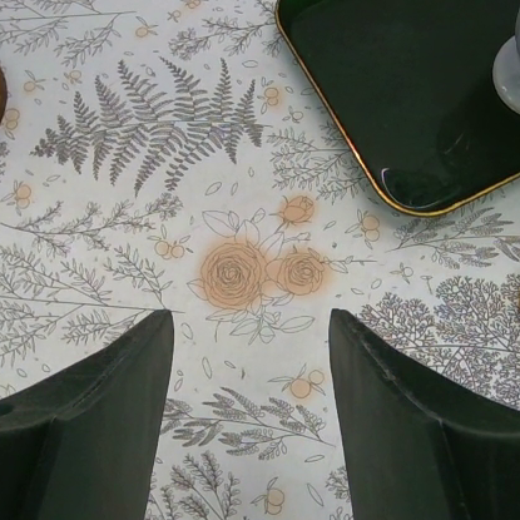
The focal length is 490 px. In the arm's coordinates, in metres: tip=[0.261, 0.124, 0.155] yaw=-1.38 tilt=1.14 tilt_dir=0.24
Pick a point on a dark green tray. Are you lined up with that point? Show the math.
Dark green tray: pixel (395, 34)
Spot straight below the gripper: (280, 354)
Gap right in the image ≈ 0.078 m
Gap up in the image ≈ 0.206 m
Image right, in the arm's axes = (cos(yaw), sin(yaw)) = (cos(-1.38), sin(-1.38)) = (0.190, -0.982)
Image up, in the arm's axes = (-sin(yaw), cos(yaw)) = (0.982, 0.190)
Move = gap right * image right + gap up * image up = 0.078 * (0.190, -0.982) + 0.206 * (0.982, 0.190) = (0.217, -0.037) m
New position = tip + move = (0.261, 0.124) + (0.217, -0.037) = (0.478, 0.087) m
Length of the move = sqrt(0.217^2 + (-0.037)^2) = 0.220 m
Lined up (within 0.02 m)? 0.220 >= 0.02, so no
